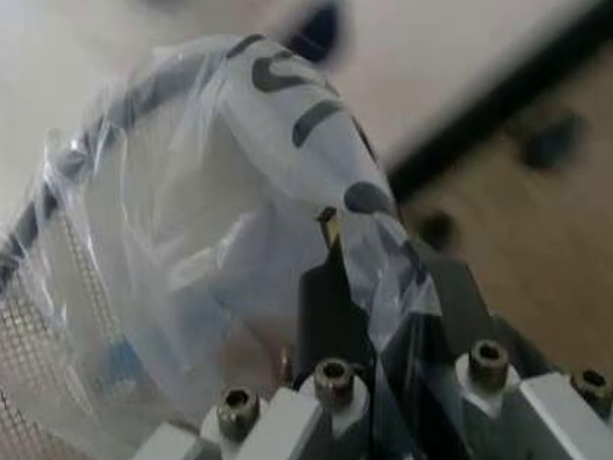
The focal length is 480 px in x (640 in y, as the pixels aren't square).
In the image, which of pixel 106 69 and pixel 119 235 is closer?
pixel 119 235

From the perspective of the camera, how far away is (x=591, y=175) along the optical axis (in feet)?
1.31

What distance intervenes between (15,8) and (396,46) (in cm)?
33.4

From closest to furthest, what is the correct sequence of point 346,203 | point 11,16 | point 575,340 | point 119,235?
point 346,203
point 119,235
point 575,340
point 11,16

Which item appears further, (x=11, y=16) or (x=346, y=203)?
(x=11, y=16)

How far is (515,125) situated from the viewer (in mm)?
448

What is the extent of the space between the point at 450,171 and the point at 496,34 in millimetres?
115

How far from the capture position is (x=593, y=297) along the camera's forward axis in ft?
1.18

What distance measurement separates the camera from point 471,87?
437mm

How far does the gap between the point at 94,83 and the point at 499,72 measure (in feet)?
1.23

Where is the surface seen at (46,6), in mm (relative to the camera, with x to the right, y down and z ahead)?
(-225, -145, 420)

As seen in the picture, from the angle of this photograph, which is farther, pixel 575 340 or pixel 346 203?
pixel 575 340

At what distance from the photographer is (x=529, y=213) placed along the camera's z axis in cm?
43.1

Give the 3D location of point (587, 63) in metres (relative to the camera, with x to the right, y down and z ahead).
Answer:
(0.246, -0.109, 0.410)

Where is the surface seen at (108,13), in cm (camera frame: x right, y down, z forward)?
(-16.8, -13.8, 41.2)

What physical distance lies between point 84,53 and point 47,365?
304 mm

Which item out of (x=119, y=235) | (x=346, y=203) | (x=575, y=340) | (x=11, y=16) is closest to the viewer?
(x=346, y=203)

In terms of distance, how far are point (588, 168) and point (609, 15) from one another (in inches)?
3.74

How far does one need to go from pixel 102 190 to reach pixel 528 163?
1.298 ft

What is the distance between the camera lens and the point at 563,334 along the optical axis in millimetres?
365

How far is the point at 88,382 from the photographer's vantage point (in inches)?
8.02

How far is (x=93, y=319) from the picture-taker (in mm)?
198

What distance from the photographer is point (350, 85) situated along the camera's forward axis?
44.5 cm
